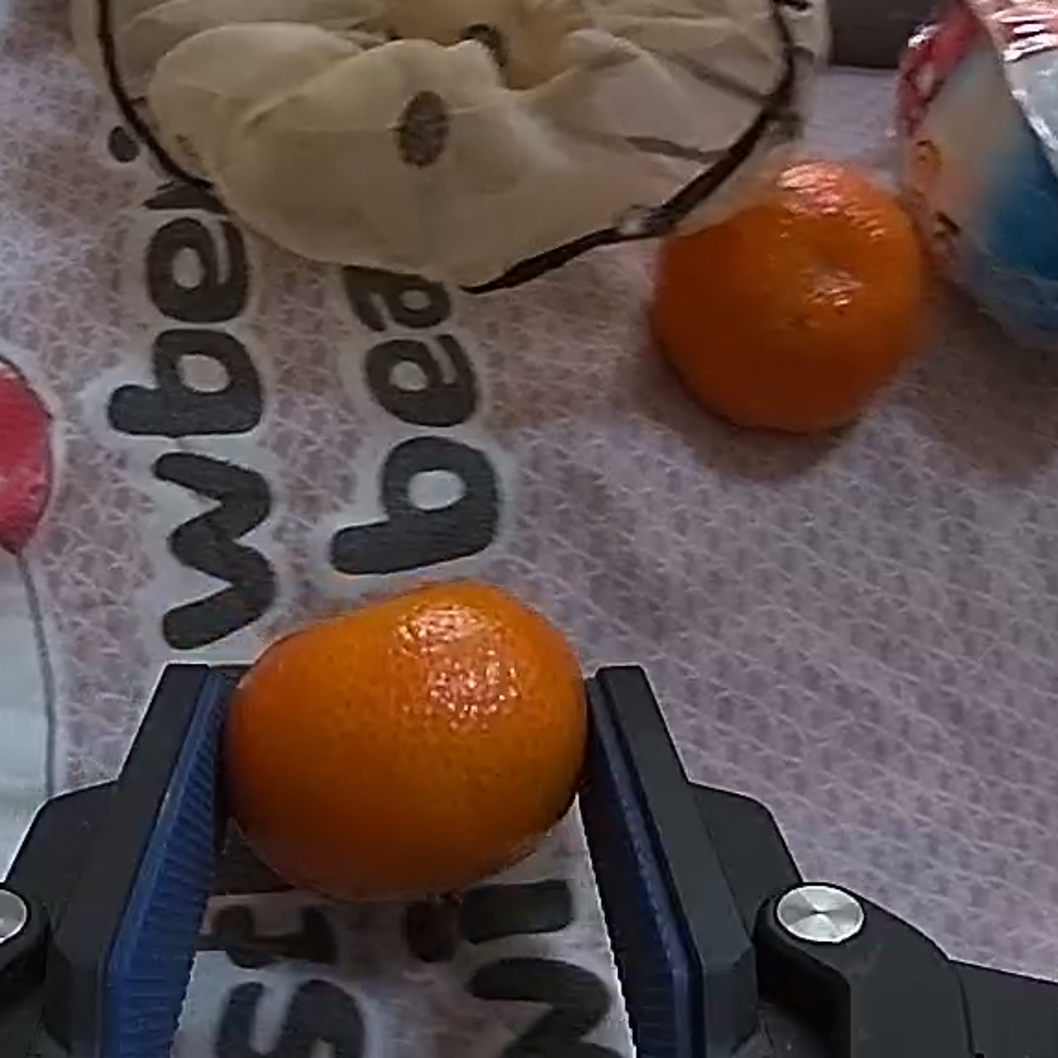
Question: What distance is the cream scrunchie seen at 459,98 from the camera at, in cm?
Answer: 13.9 cm

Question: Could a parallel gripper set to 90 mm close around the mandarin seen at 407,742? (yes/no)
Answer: yes

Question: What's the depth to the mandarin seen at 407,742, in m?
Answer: 0.101 m

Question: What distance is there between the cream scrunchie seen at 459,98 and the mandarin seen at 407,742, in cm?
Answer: 7.9 cm

